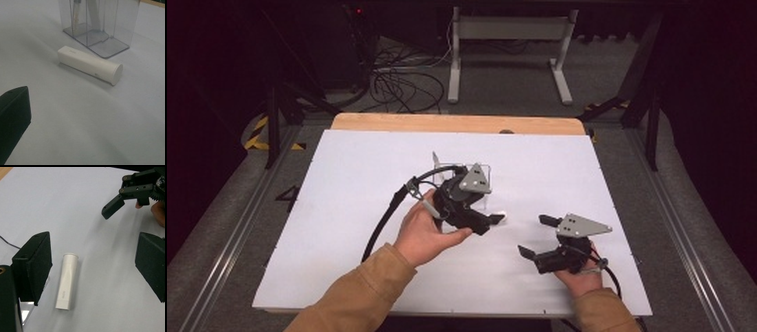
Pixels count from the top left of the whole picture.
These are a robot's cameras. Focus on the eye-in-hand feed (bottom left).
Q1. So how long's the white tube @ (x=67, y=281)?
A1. It's about 3.4 inches long.

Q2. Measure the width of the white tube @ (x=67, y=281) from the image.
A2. Approximately 0.7 inches.

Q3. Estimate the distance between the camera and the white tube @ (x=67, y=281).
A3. The white tube @ (x=67, y=281) sits about 9.2 inches away.

